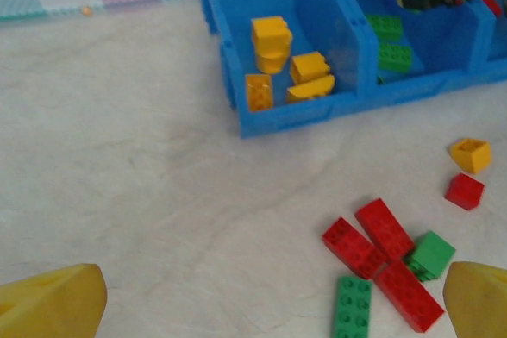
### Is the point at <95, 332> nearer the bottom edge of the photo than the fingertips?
Yes.

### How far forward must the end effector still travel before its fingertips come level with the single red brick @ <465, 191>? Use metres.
0.264 m ahead.

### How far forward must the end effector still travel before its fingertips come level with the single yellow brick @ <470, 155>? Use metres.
0.293 m ahead.

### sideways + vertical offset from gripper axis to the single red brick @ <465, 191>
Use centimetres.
To center the single red brick @ <465, 191> on the tool axis, the gripper moves 22.6 cm to the right and 13.9 cm down.

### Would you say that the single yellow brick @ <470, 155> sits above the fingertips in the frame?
Yes.

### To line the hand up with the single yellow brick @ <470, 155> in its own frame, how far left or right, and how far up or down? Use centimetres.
It's 23.9 cm to the right and 10.7 cm down.

